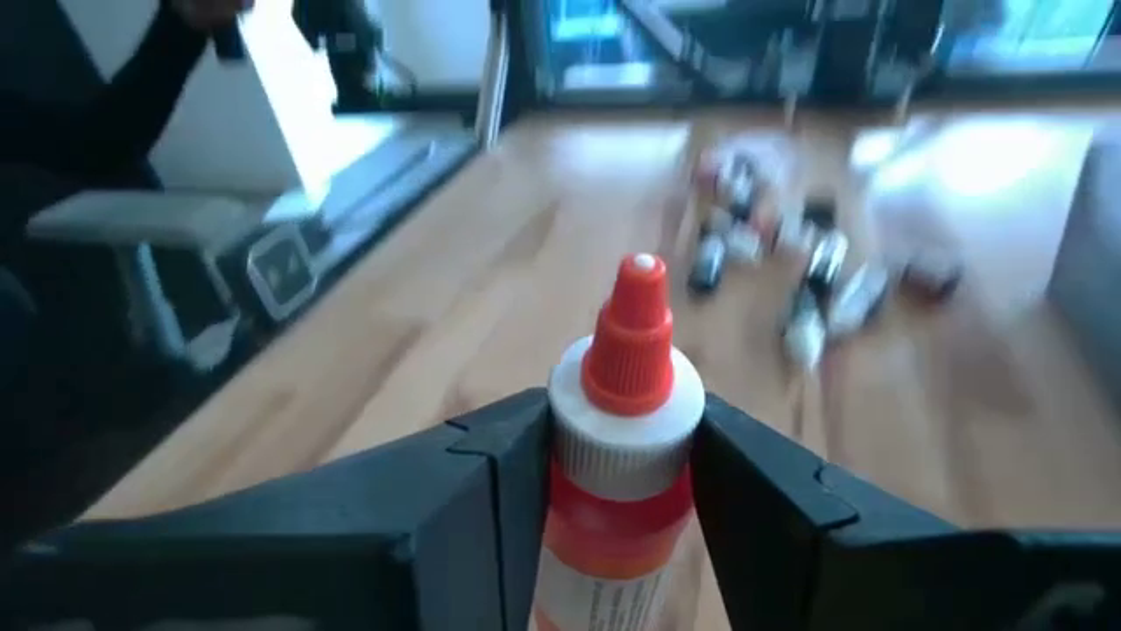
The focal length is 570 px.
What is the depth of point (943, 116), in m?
0.535
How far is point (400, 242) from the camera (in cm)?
44.5
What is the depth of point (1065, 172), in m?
0.416
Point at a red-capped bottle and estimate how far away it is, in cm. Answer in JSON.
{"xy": [624, 379], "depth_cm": 8.8}
